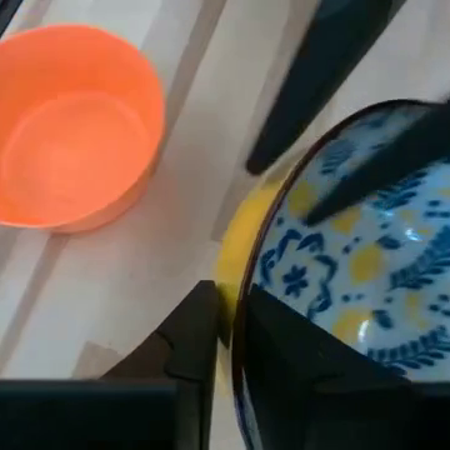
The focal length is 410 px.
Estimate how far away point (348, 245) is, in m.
0.15
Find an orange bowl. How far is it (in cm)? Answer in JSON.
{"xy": [50, 120], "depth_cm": 24.9}
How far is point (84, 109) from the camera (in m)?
0.25
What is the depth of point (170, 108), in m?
0.26
